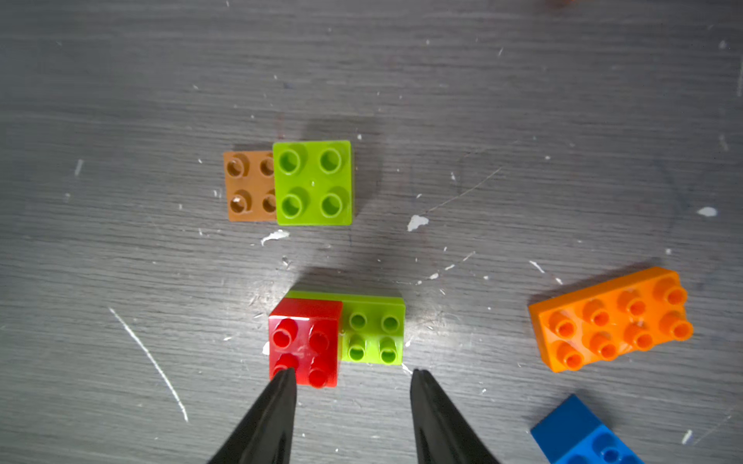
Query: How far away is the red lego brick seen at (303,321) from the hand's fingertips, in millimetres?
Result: 36 mm
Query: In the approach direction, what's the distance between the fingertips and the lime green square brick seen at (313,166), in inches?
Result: 1.6 in
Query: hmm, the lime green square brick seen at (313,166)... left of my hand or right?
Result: left
